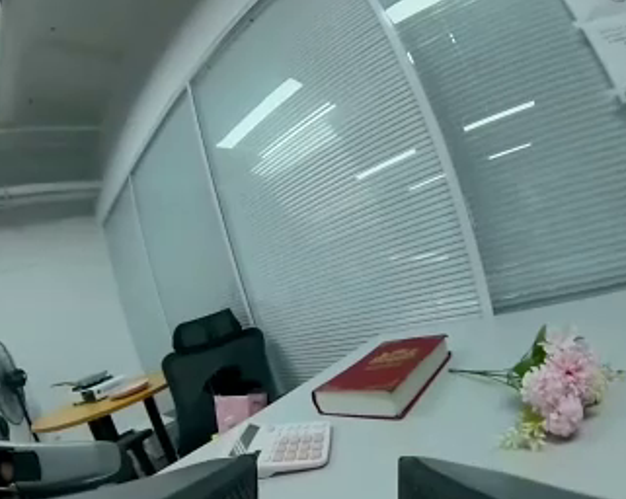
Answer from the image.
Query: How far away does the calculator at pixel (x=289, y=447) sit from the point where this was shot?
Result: About 35.6 cm.
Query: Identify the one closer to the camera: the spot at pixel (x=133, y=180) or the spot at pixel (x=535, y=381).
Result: It's the spot at pixel (x=535, y=381).
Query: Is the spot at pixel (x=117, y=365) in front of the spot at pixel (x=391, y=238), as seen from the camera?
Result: No.
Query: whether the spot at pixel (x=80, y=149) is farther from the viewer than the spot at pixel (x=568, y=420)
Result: Yes.
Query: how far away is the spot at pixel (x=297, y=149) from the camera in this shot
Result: I'd estimate 128.0 cm.
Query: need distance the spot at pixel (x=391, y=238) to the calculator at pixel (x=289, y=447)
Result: That's roughly 82.0 cm.
